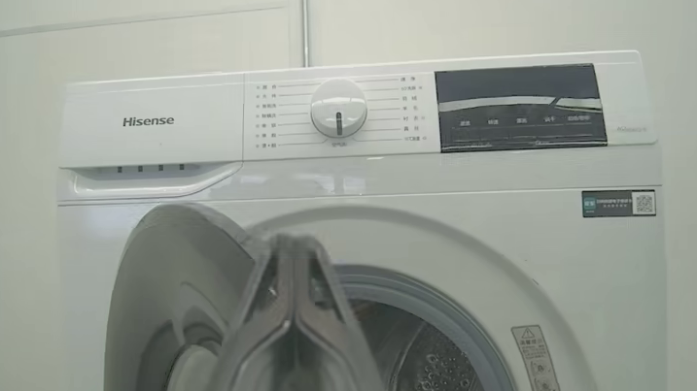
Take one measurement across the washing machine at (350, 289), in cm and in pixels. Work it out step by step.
True size ≈ 55.8 cm
Edge pixels: (64, 293), (664, 286)
Size in the image = sqrt((664 - 64)^2 + (293 - 286)^2) = 600 px
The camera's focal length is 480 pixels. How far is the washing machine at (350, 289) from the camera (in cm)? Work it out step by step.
Distance = focal length * true size / size in the image = 480 * 55.8 / 600 = 44.6 cm
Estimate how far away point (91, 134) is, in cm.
48.3
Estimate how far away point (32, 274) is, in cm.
116.8
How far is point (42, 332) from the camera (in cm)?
116.3
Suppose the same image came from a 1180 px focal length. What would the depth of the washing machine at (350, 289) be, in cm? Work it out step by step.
Distance = focal length * true size / size in the image = 1180 * 55.8 / 600 = 109.7 cm
